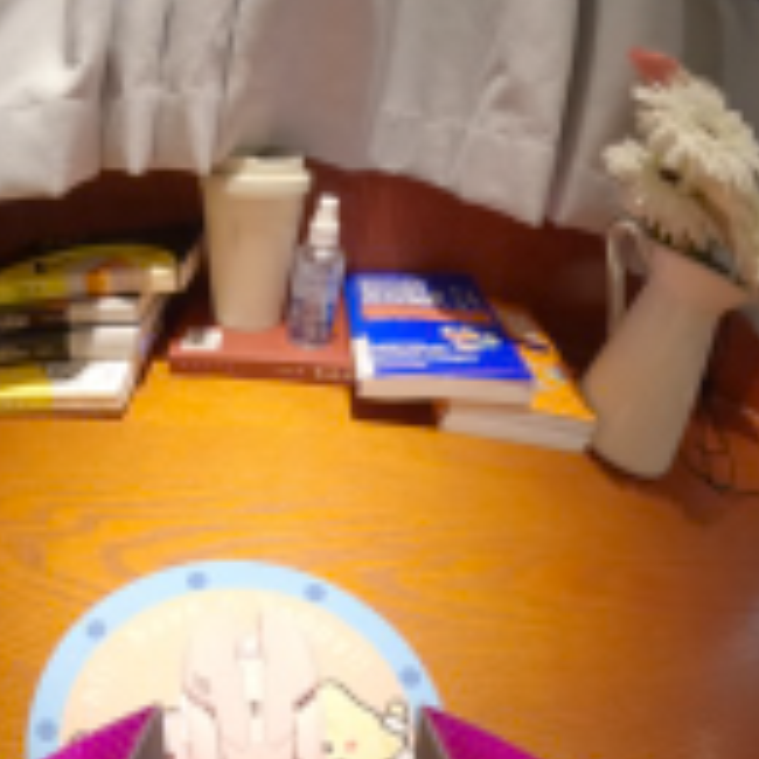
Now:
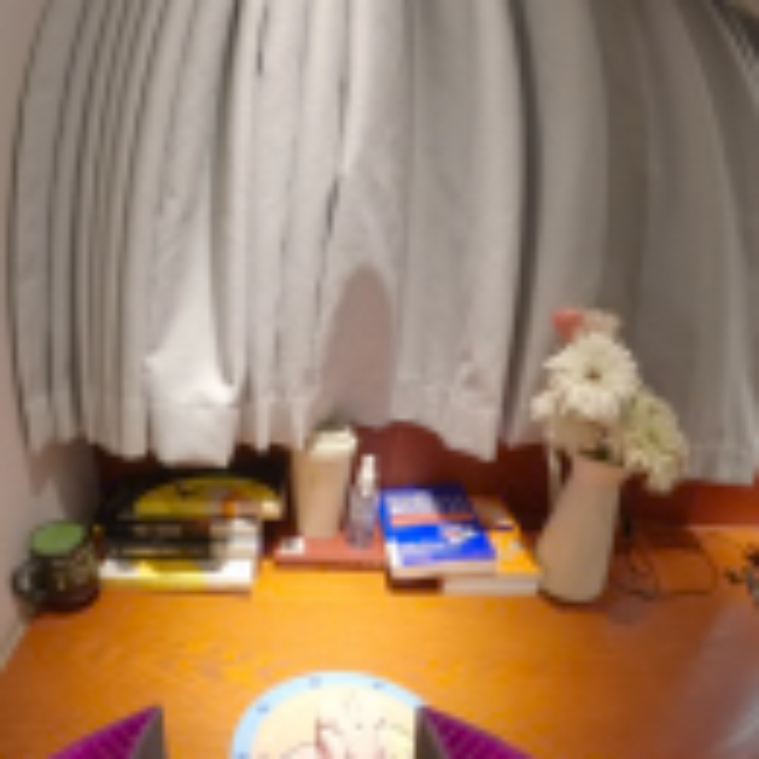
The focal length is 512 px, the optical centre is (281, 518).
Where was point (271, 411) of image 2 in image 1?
[152, 110]
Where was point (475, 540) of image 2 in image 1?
[498, 352]
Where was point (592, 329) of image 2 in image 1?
[693, 83]
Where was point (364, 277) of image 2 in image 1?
out of view
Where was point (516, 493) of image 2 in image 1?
[553, 306]
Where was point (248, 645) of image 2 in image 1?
[100, 502]
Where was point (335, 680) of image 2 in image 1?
[239, 576]
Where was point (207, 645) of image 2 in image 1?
[35, 502]
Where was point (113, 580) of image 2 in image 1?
out of view
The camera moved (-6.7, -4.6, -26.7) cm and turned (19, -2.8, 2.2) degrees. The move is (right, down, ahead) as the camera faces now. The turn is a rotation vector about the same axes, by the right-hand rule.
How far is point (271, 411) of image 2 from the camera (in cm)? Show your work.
Same point in image 1: (152, 110)
Lens distortion: too large to triangulate
Estimated depth ~ 59.5 cm
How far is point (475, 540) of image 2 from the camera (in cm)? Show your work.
Same point in image 1: (498, 352)
Lens distortion: too large to triangulate
Estimated depth ~ 67.8 cm
